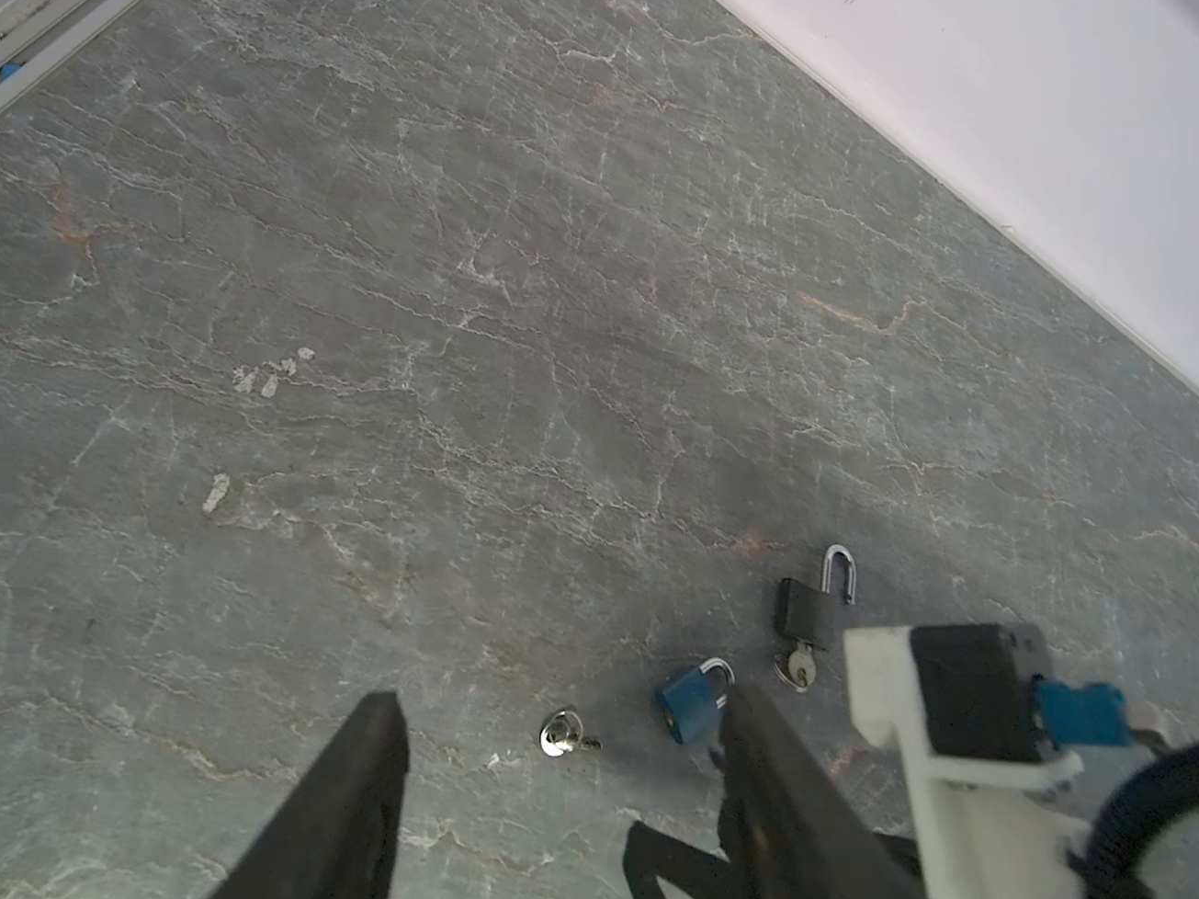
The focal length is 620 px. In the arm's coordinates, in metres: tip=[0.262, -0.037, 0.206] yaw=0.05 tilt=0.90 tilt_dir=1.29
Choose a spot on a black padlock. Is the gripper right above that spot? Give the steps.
Black padlock: at (808, 602)
Where the gripper would land: (370, 674)
Error right in the image ≈ 0.229 m
Error up in the image ≈ 0.029 m
Image right, in the arm's axes = (cos(yaw), sin(yaw)) = (cos(0.05), sin(0.05)) = (0.999, 0.050)
Image up, in the arm's axes = (-sin(yaw), cos(yaw)) = (-0.050, 0.999)
Move = error right × image right + error up × image up = 0.229 × (0.999, 0.050) + 0.029 × (-0.050, 0.999) = (0.227, 0.040) m
Goal = tip + move = (0.262, -0.037) + (0.227, 0.040) = (0.489, 0.003) m
Distance to move = √(0.227² + 0.040²) = 0.230 m
Lined up (within 0.02 m)? 0.230 ≥ 0.02, so no
